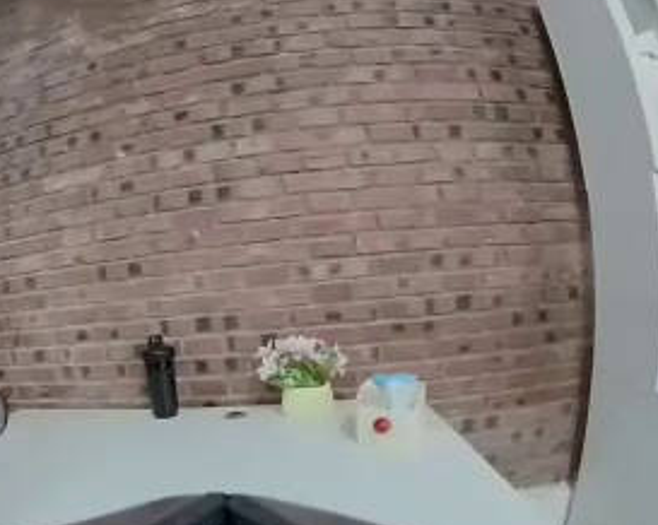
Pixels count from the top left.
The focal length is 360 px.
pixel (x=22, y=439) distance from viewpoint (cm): 61.8
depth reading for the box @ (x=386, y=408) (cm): 63.6
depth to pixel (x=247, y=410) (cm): 85.5
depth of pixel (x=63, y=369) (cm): 85.2
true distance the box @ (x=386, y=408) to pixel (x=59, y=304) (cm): 92.8
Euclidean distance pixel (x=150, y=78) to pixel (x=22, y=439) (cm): 105.6
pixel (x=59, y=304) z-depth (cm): 86.0
